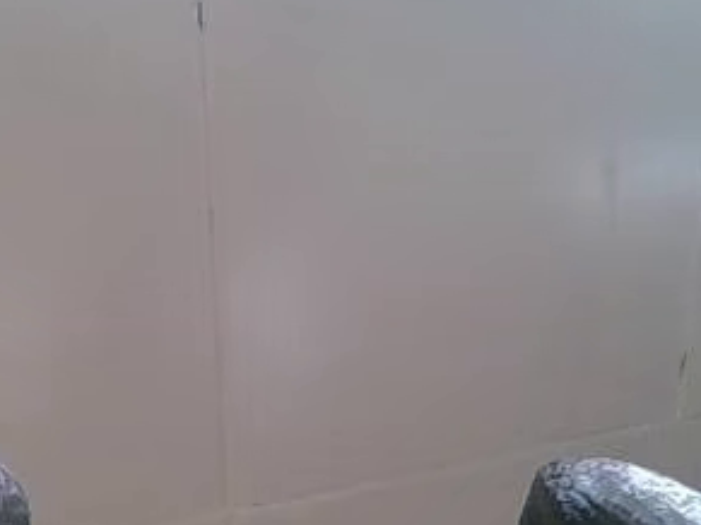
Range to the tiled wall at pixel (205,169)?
313mm
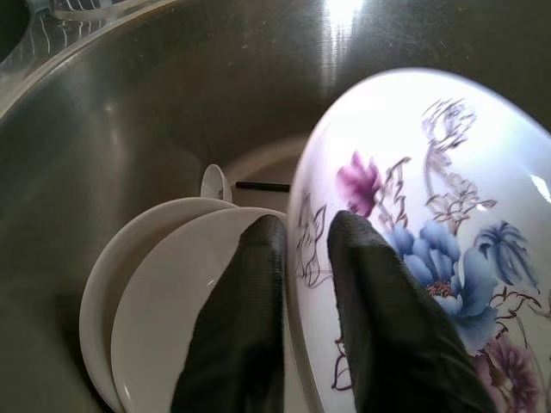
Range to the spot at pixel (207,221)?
236mm
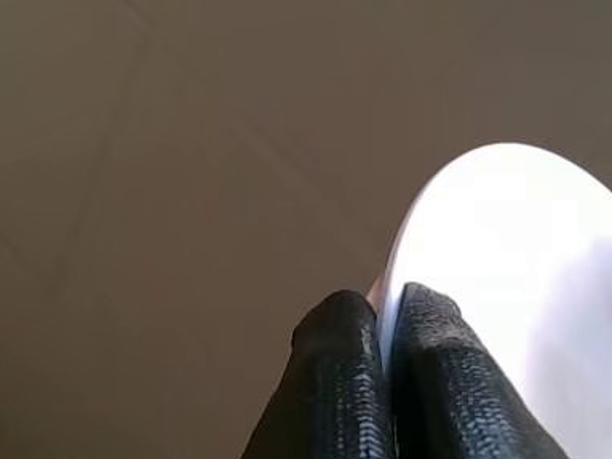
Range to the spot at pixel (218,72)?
297mm
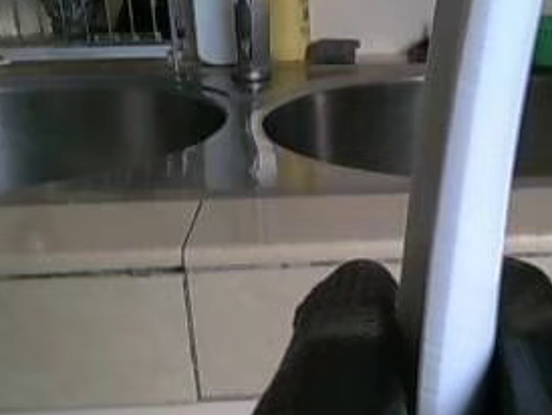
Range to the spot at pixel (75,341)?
388mm
